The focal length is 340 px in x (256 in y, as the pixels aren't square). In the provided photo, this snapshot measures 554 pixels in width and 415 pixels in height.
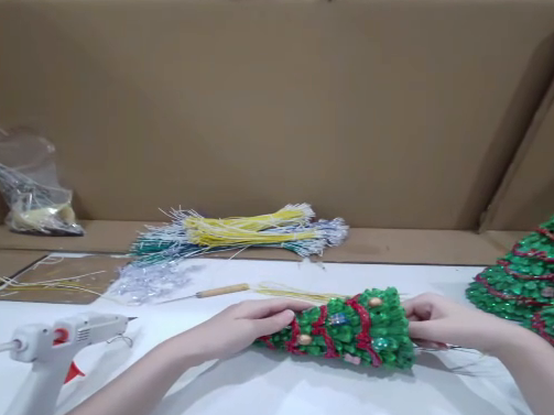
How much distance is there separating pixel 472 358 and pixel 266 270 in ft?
0.987

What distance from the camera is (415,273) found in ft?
1.697

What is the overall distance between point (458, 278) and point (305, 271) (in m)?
0.232

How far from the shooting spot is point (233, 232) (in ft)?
1.870

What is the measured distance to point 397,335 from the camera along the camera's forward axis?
264 mm

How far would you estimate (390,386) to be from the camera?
280mm

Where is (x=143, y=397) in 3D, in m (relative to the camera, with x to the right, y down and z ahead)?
(-0.094, 0.174, 0.205)

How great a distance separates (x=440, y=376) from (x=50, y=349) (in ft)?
1.147

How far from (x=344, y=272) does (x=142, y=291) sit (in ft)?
0.975

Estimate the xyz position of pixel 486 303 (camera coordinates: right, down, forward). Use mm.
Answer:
(264, 159, 411)

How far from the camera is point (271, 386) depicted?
0.276m

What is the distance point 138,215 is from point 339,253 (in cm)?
40.8

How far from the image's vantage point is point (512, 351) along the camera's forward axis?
241 mm

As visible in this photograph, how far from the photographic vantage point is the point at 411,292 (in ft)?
1.516

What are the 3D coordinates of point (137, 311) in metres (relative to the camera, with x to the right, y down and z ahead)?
(-0.177, 0.172, 0.404)

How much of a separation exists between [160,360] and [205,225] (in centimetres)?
35.5

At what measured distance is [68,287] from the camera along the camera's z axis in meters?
0.445

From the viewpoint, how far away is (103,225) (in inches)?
26.82
